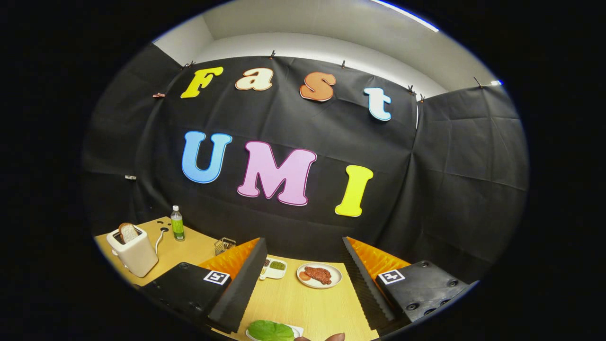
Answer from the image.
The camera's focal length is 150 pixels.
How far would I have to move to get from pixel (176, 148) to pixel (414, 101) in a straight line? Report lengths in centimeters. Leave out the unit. 159.5
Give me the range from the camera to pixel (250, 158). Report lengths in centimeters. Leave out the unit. 71.1
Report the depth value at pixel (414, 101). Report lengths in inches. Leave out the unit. 30.5
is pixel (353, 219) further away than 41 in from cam no
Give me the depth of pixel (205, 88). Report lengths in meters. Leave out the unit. 0.671
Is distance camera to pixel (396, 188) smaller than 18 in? no
